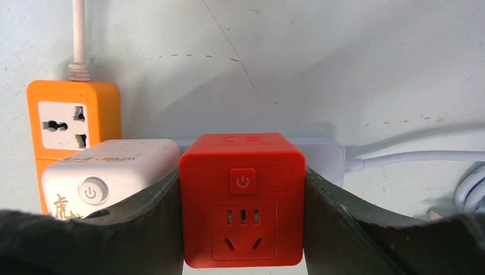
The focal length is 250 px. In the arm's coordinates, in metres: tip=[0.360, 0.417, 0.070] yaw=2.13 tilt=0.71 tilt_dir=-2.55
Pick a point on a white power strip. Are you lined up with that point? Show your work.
White power strip: pixel (324, 152)
Where the gripper would land if lowered vertically: (243, 166)
Offset right in the image ≈ 0.056 m
Offset up in the image ≈ 0.003 m
Image right, in the arm's axes = (cos(yaw), sin(yaw)) = (cos(2.13), sin(2.13)) = (-0.531, 0.848)
Image up, in the arm's axes = (-sin(yaw), cos(yaw)) = (-0.848, -0.531)
Move = offset right × image right + offset up × image up = 0.056 × (-0.531, 0.848) + 0.003 × (-0.848, -0.531) = (-0.032, 0.046) m
Target = tip + move = (0.360, 0.417) + (-0.032, 0.046) = (0.328, 0.463) m
Length of the move = √((-0.032)² + 0.046²) = 0.056 m
Lined up (within 0.02 m)? 0.056 ≥ 0.02, so no
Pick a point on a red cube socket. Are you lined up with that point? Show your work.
Red cube socket: pixel (243, 168)
Where the gripper would land if lowered vertically: (243, 166)
Offset right in the image ≈ 0.001 m
Offset up in the image ≈ 0.011 m
Image right, in the arm's axes = (cos(yaw), sin(yaw)) = (cos(2.13), sin(2.13)) = (-0.531, 0.848)
Image up, in the arm's axes = (-sin(yaw), cos(yaw)) = (-0.848, -0.531)
Move = offset right × image right + offset up × image up = 0.001 × (-0.531, 0.848) + 0.011 × (-0.848, -0.531) = (-0.010, -0.005) m
Target = tip + move = (0.360, 0.417) + (-0.010, -0.005) = (0.350, 0.412) m
Length of the move = √((-0.010)² + (-0.005)²) = 0.011 m
Lined up (within 0.02 m)? 0.011 < 0.02, so yes
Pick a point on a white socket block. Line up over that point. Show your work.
White socket block: pixel (91, 180)
Where the gripper would land if lowered vertically: (243, 166)
Offset right in the image ≈ -0.073 m
Offset up in the image ≈ 0.002 m
Image right, in the arm's axes = (cos(yaw), sin(yaw)) = (cos(2.13), sin(2.13)) = (-0.531, 0.848)
Image up, in the arm's axes = (-sin(yaw), cos(yaw)) = (-0.848, -0.531)
Move = offset right × image right + offset up × image up = -0.073 × (-0.531, 0.848) + 0.002 × (-0.848, -0.531) = (0.037, -0.063) m
Target = tip + move = (0.360, 0.417) + (0.037, -0.063) = (0.397, 0.354) m
Length of the move = √(0.037² + (-0.063)²) = 0.073 m
Lined up before moving (within 0.02 m)? 0.073 ≥ 0.02, so no
